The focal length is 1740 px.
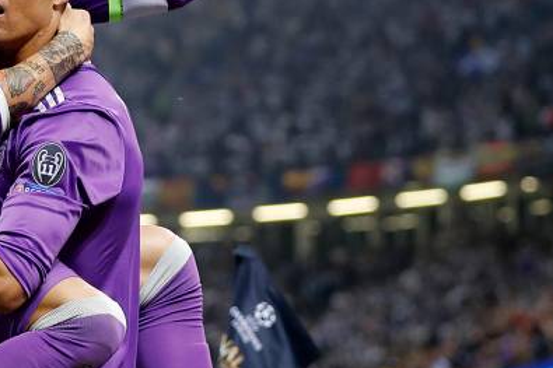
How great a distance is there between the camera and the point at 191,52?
41.6m

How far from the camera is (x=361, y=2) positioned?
132 ft

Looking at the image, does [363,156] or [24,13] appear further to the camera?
[363,156]

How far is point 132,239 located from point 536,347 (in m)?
23.1

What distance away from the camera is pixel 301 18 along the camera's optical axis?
40.9m

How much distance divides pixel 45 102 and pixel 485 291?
28765 millimetres

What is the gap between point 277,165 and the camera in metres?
39.3

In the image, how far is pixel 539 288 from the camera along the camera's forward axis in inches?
1241

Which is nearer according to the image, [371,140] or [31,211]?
[31,211]

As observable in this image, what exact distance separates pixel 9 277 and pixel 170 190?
34699 millimetres

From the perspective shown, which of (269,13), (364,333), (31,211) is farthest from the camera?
(269,13)

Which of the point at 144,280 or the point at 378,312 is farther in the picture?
the point at 378,312

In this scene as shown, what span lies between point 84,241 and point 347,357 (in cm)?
2898

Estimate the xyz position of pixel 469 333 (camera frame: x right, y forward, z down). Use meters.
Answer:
(3.39, 30.86, 2.64)

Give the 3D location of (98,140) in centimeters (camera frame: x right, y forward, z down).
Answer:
(-50, 484, -12)

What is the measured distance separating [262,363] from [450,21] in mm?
31339

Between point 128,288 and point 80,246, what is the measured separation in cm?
19

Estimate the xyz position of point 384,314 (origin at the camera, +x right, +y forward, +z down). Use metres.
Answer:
(2.14, 34.84, 2.60)

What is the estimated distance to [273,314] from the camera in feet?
25.4

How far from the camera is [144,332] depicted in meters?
5.28

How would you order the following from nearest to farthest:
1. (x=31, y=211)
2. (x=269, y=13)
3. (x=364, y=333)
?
(x=31, y=211), (x=364, y=333), (x=269, y=13)

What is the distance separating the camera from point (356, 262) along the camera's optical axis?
126ft

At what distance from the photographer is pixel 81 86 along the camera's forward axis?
4.98m
